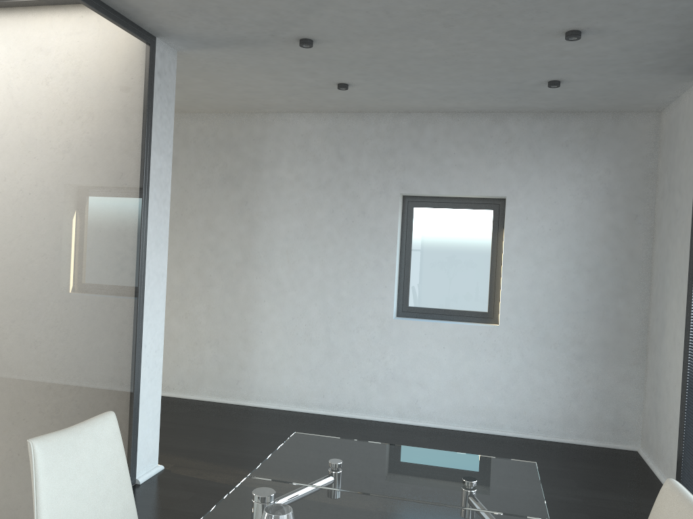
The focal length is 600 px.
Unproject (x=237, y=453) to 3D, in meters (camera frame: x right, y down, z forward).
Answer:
(-0.77, 1.38, 4.25)

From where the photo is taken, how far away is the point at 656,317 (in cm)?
457

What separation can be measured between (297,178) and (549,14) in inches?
114

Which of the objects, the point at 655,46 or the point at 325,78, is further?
the point at 325,78

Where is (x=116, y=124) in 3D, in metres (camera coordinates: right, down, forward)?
(-1.25, -0.74, 3.27)

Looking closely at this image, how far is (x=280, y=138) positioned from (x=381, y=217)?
1.19 m

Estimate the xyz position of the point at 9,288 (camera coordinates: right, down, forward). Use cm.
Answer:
(-146, 13, 260)

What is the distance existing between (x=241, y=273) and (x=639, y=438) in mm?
3650

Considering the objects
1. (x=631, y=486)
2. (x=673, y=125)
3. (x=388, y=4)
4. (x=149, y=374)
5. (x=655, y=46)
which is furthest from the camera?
(x=673, y=125)

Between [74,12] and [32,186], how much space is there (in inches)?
35.4

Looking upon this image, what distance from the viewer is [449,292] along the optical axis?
17.5ft

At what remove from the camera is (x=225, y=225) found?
5602 millimetres

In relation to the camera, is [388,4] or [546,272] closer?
[388,4]

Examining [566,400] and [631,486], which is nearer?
[631,486]

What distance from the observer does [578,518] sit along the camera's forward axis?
3.47m

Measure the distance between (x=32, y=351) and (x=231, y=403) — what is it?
2979mm

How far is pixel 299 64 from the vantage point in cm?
399

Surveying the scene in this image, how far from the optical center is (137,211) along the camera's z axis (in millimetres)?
3507

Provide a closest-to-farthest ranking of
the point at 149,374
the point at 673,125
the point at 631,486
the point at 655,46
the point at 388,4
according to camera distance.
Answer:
the point at 388,4 → the point at 655,46 → the point at 149,374 → the point at 631,486 → the point at 673,125

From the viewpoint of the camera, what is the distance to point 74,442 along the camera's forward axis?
164cm

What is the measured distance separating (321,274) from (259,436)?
59.3 inches

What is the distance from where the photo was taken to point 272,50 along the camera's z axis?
12.2 feet

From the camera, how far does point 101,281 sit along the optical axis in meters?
3.22
